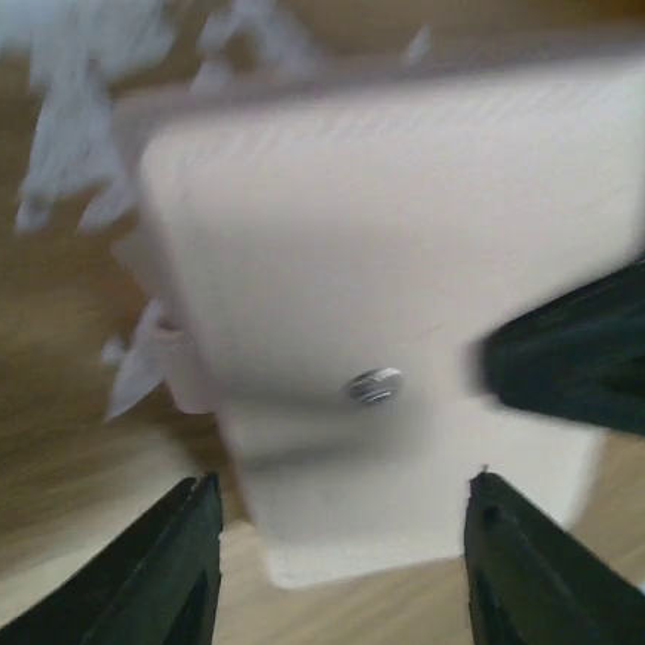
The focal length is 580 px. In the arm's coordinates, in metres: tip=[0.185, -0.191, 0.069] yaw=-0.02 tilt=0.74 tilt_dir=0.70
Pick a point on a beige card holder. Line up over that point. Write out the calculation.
Beige card holder: pixel (353, 221)
Spot straight below the gripper: (282, 483)
Error right in the image ≈ -0.006 m (measured in the arm's xy plane; from this camera angle, the point appears right of the landing spot)
Error up in the image ≈ 0.045 m
Image right, in the arm's axes = (cos(yaw), sin(yaw)) = (cos(-0.02), sin(-0.02)) = (1.000, -0.020)
Image up, in the arm's axes = (-sin(yaw), cos(yaw)) = (0.020, 1.000)
Move = error right × image right + error up × image up = -0.006 × (1.000, -0.020) + 0.045 × (0.020, 1.000) = (-0.005, 0.045) m
Goal = tip + move = (0.185, -0.191) + (-0.005, 0.045) = (0.180, -0.146) m
Distance to move = √((-0.005)² + 0.045²) = 0.045 m
Already lined up (within 0.02 m)? 0.045 ≥ 0.02, so no
